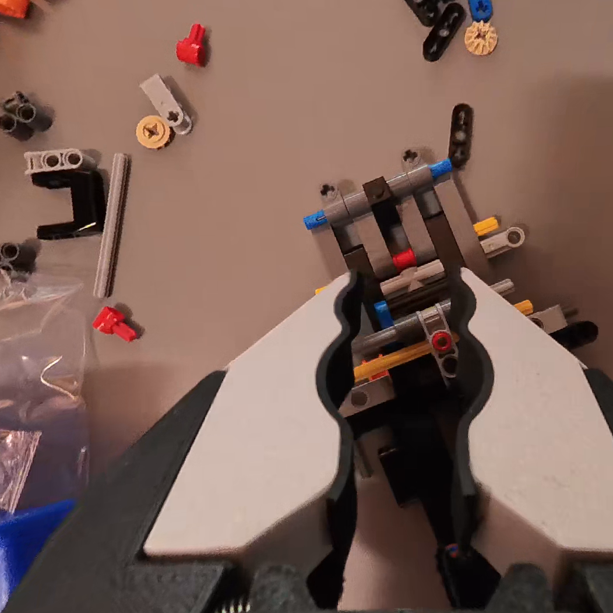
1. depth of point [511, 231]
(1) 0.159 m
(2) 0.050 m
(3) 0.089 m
(1)
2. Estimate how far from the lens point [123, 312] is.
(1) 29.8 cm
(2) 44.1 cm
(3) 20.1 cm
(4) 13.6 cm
(3)
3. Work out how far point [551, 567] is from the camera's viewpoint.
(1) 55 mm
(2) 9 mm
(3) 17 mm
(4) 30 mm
(1)
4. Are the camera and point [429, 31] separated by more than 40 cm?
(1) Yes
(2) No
(2)
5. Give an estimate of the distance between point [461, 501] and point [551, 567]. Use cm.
1.6 cm.
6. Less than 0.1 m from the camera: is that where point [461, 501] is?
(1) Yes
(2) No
(1)
